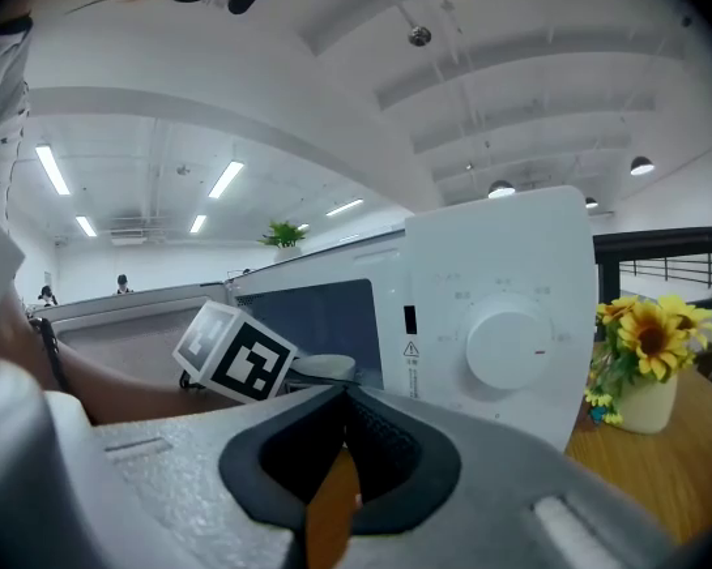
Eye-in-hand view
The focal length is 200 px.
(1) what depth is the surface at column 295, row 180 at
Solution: 13.2 ft.
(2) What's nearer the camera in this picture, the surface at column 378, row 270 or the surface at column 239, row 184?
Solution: The surface at column 378, row 270.
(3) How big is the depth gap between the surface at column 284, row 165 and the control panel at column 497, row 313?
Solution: 11.0 ft.
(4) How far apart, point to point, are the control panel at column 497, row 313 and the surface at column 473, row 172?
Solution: 18.1 ft.
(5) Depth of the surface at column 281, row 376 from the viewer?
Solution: 0.5 ft.
